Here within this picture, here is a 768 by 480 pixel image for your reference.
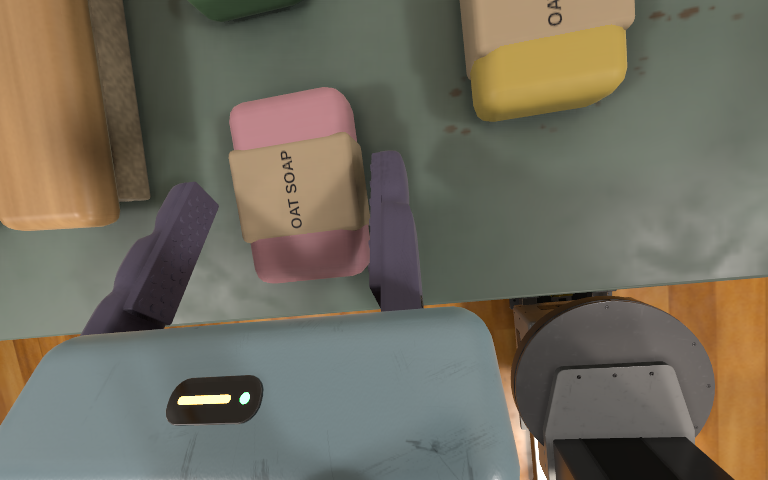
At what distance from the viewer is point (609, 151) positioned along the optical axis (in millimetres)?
128

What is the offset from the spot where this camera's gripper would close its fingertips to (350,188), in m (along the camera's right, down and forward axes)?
(-0.009, 0.007, 0.002)

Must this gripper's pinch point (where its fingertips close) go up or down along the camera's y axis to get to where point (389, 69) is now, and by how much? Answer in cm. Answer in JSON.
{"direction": "up", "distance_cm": 5.1}

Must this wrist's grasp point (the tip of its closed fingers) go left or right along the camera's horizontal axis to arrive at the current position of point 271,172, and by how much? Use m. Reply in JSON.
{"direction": "left", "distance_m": 0.042}

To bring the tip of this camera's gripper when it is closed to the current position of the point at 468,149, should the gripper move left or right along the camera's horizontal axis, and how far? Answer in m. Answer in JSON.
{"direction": "right", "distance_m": 0.043}

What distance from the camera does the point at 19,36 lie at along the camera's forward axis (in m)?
0.117

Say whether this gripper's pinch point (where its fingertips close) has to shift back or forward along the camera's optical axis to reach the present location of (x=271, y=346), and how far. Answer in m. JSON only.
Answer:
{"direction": "back", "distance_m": 0.057}

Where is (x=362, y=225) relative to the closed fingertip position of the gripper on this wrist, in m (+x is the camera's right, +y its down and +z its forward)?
(-0.005, 0.022, 0.008)

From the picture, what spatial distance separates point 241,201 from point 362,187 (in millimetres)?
51

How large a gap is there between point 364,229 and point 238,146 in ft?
0.205

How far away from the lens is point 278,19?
0.456ft

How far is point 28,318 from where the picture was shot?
17.7cm

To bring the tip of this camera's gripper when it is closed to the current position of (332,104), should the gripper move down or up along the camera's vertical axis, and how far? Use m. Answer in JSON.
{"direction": "up", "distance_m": 0.026}

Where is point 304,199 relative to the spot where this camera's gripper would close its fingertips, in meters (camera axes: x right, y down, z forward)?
(-0.029, 0.011, 0.004)

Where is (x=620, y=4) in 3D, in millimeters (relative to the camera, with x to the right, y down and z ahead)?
(79, -79, 99)

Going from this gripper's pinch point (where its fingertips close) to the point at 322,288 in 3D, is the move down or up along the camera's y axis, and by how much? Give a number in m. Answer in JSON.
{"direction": "down", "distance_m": 0.053}

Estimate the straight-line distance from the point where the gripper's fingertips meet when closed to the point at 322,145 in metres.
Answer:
0.023

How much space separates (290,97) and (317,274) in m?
0.073

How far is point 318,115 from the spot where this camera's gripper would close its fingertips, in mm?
31

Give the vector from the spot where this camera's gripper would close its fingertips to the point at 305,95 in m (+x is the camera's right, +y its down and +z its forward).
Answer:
(-0.027, -0.030, 0.001)
